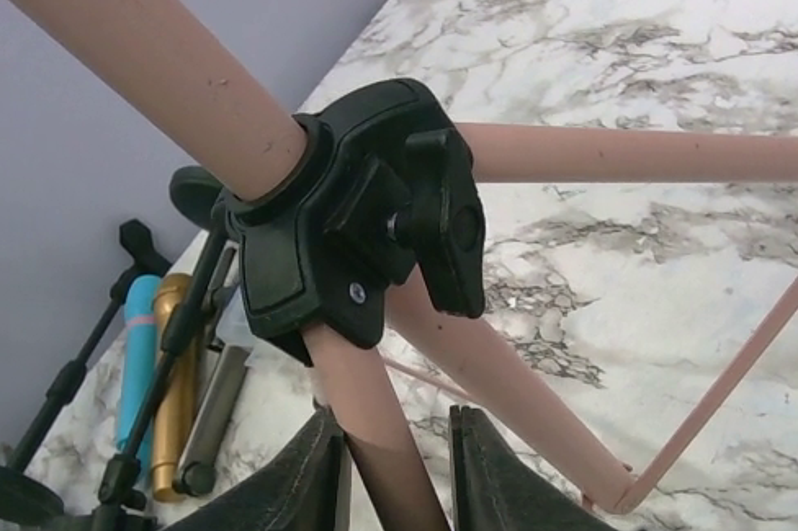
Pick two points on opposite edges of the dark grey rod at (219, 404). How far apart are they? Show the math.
Physical span ≈ 12.3 cm
Opposite edges: (189, 496), (238, 348)
Span in pixels = √((238 − 189)² + (496 − 348)²) = 156 px
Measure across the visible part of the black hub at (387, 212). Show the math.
Physical span ≈ 5.1 cm
Opposite edges: (239, 251), (475, 189)
Span in pixels = √((475 − 239)² + (251 − 189)²) = 244 px
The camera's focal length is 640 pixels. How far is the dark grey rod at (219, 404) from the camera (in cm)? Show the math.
Depth = focal length × physical span ÷ span in pixels = 640 × 12.3 ÷ 156 = 50.5 cm
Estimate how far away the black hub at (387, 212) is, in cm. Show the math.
Depth = focal length × physical span ÷ span in pixels = 640 × 5.1 ÷ 244 = 13.4 cm
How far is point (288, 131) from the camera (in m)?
0.129
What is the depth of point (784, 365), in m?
0.296
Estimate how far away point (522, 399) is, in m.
0.188
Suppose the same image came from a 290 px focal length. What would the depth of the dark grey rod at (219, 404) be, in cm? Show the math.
Depth = focal length × physical span ÷ span in pixels = 290 × 12.3 ÷ 156 = 22.9 cm
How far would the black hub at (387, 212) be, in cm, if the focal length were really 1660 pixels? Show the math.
Depth = focal length × physical span ÷ span in pixels = 1660 × 5.1 ÷ 244 = 34.7 cm
